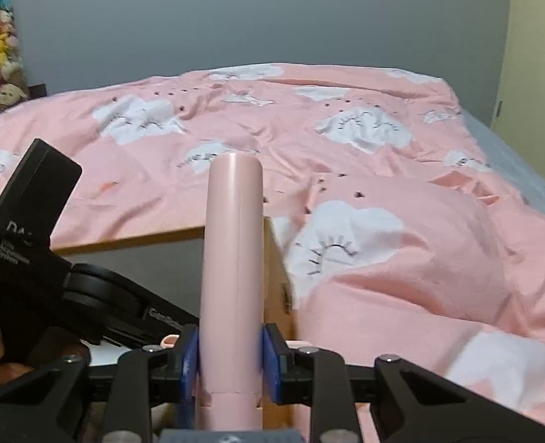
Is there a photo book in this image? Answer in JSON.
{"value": false}
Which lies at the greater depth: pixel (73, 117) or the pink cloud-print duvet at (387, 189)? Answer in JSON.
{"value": "pixel (73, 117)"}
